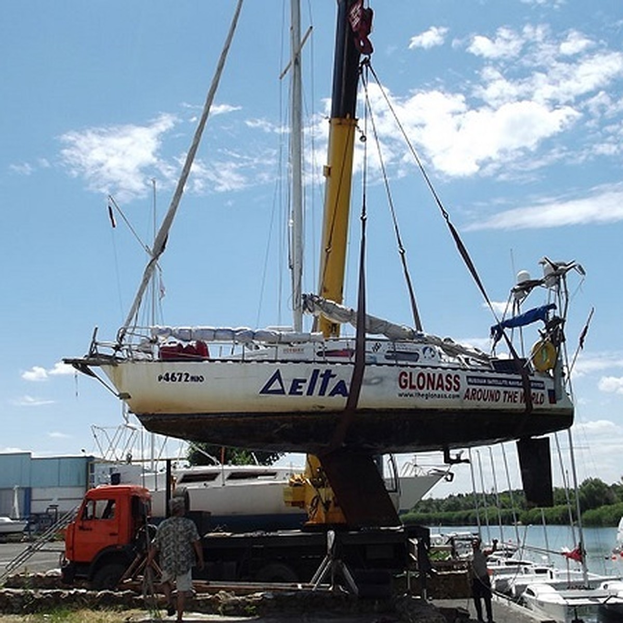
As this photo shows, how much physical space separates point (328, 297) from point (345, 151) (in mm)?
3071

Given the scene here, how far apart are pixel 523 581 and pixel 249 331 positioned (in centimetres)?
1502

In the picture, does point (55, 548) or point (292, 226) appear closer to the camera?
point (292, 226)

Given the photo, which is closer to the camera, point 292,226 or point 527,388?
point 527,388

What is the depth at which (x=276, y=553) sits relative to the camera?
1508cm

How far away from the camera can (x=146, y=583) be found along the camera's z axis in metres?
12.0

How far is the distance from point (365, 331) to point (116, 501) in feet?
19.1

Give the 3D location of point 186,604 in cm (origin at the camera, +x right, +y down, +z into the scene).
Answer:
(-184, 432, 1207)

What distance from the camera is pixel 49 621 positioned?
1119 cm

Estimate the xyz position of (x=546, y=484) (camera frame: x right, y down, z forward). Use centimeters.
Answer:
(475, 350, 1655)

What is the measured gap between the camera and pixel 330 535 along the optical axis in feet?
44.0

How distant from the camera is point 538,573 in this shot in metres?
27.2

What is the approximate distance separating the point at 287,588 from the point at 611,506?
6399cm

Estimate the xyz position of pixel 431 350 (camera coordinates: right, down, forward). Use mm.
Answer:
(2322, 747, 15828)

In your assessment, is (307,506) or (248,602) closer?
(248,602)

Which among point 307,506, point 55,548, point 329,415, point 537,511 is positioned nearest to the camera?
point 329,415

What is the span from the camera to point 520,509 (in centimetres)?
6194

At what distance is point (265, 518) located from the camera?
22.9 m

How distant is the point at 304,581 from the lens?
49.8 ft

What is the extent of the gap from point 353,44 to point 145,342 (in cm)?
745

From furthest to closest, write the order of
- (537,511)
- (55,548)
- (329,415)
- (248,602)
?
(537,511) → (55,548) → (329,415) → (248,602)

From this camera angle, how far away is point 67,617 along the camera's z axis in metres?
11.5

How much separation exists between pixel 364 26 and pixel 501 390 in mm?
7577
